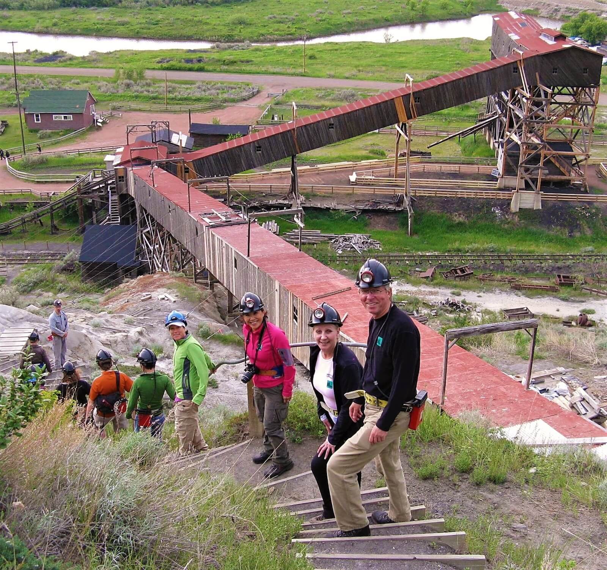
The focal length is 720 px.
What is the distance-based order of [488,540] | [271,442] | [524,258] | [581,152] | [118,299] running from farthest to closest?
1. [581,152]
2. [524,258]
3. [118,299]
4. [271,442]
5. [488,540]

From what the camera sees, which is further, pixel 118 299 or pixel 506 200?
pixel 506 200

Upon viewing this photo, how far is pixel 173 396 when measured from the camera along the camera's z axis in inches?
338

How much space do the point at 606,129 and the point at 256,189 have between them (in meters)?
29.6

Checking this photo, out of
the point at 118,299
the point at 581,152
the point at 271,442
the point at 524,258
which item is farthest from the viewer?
the point at 581,152

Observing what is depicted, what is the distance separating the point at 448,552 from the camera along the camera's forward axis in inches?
228

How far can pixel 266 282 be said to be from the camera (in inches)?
675

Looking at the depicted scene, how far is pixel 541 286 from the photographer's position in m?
27.6

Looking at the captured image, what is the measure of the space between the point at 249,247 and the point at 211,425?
8.74 metres

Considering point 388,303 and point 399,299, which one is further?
point 399,299

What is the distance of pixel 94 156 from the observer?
46.9 m

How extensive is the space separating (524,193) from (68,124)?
34624 mm

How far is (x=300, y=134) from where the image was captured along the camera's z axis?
105ft

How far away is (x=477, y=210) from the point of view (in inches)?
1346

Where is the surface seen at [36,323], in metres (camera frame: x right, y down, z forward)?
(-6.07, 0.87, 16.31)

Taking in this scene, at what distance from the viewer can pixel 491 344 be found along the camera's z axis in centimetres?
1900

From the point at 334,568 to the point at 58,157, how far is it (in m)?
45.5

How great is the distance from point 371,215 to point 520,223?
6.95 meters

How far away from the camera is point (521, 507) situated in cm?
695

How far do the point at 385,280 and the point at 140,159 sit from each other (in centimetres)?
2891

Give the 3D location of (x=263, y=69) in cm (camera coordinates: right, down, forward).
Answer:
(-405, -2181, 7256)

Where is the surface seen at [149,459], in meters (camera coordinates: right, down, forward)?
(-1.45, 1.64, 6.75)

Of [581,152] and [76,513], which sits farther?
[581,152]
